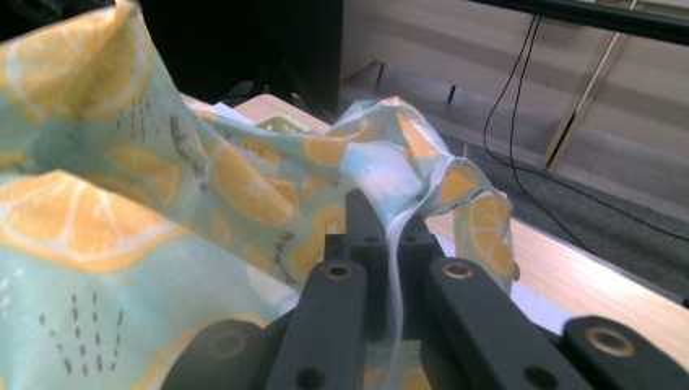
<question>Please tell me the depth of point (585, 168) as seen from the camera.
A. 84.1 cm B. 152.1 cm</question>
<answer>B.</answer>
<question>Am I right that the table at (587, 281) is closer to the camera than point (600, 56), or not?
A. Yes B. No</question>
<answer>A.</answer>
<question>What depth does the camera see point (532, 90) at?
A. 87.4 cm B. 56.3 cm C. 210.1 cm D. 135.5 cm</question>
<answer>D.</answer>
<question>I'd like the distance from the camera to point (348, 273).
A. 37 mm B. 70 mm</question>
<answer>B.</answer>
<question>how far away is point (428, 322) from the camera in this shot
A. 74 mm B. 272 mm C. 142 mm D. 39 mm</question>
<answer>A.</answer>
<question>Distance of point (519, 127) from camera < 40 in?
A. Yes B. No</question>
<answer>B.</answer>
